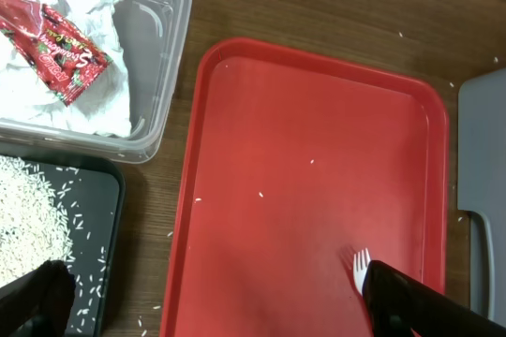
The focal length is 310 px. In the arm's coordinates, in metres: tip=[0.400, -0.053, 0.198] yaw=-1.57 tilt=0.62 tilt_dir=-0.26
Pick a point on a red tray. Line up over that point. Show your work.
Red tray: at (319, 129)
Going straight down, the gripper lands at: (179, 234)
Error right in the picture ≈ 0.151 m
Error up in the picture ≈ 0.112 m
Picture right, in the arm's axes = (cos(yaw), sin(yaw)) = (cos(-1.57), sin(-1.57)) = (0.001, -1.000)
Picture up, in the arm's axes = (-sin(yaw), cos(yaw)) = (1.000, 0.001)
Move = error right * picture right + error up * picture up = 0.151 * (0.001, -1.000) + 0.112 * (1.000, 0.001) = (0.112, -0.151) m
Goal = tip + move = (0.400, -0.053) + (0.112, -0.151) = (0.512, -0.204) m
Length of the move = sqrt(0.112^2 + (-0.151)^2) = 0.188 m
Lined up to begin with (within 0.02 m)? 0.188 >= 0.02, so no
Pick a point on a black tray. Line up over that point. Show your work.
Black tray: at (94, 193)
Going straight down, the gripper lands at: (179, 234)
Error right in the picture ≈ -0.080 m
Error up in the picture ≈ 0.037 m
Picture right, in the arm's axes = (cos(yaw), sin(yaw)) = (cos(-1.57), sin(-1.57)) = (0.001, -1.000)
Picture up, in the arm's axes = (-sin(yaw), cos(yaw)) = (1.000, 0.001)
Move = error right * picture right + error up * picture up = -0.080 * (0.001, -1.000) + 0.037 * (1.000, 0.001) = (0.037, 0.080) m
Goal = tip + move = (0.400, -0.053) + (0.037, 0.080) = (0.437, 0.027) m
Length of the move = sqrt(0.037^2 + 0.080^2) = 0.088 m
Lined up to begin with (within 0.02 m)? 0.088 >= 0.02, so no
